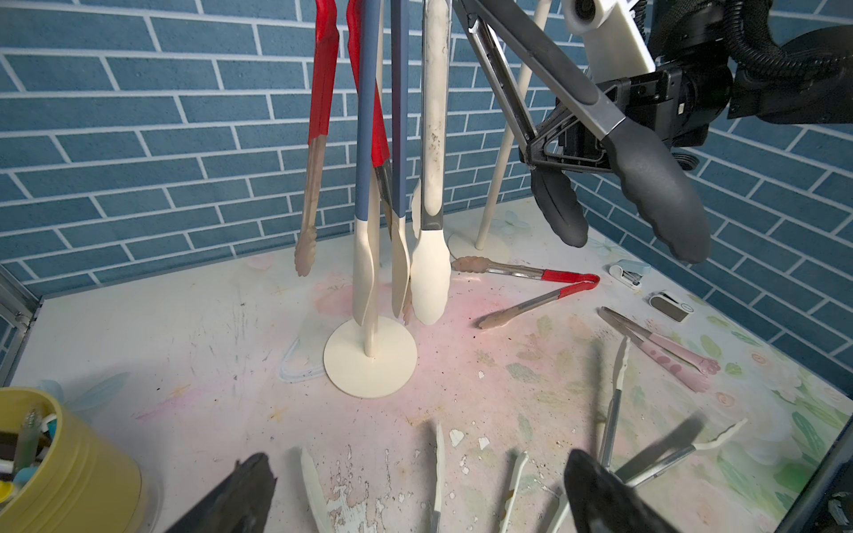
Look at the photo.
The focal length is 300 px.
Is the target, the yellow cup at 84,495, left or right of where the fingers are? Left
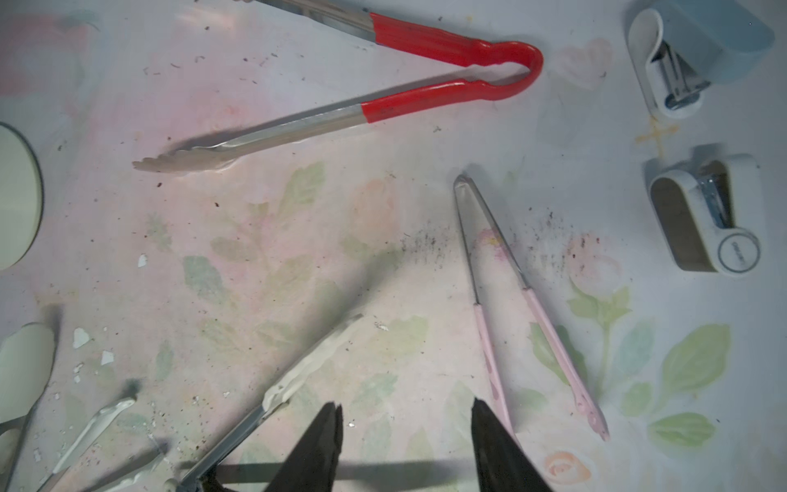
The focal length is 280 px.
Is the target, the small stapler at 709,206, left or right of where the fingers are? Right
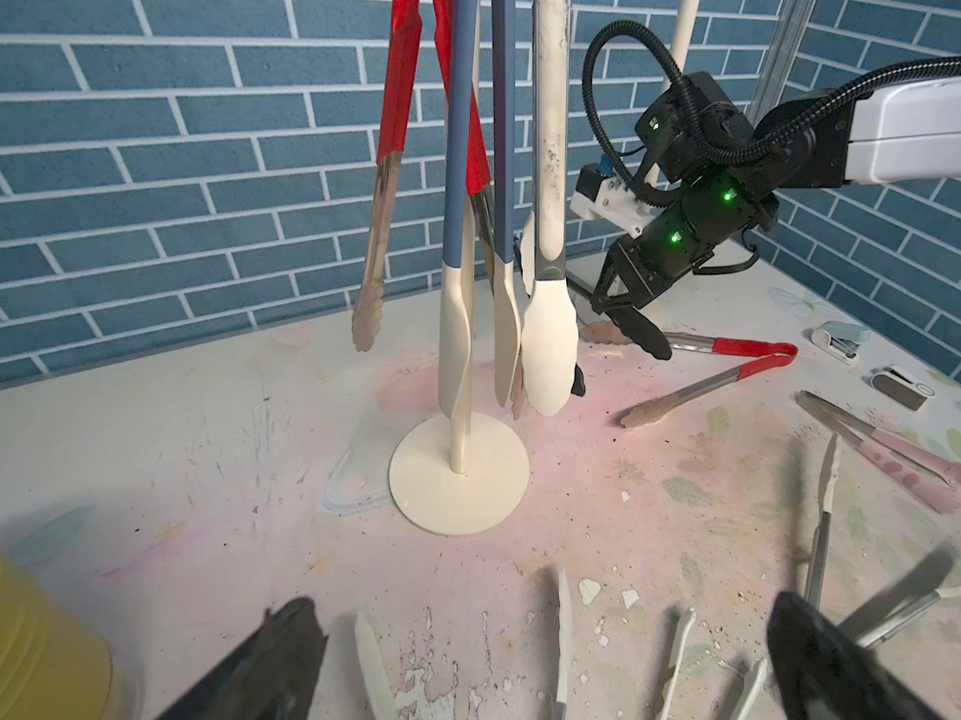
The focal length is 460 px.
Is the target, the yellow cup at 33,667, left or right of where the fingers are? Left
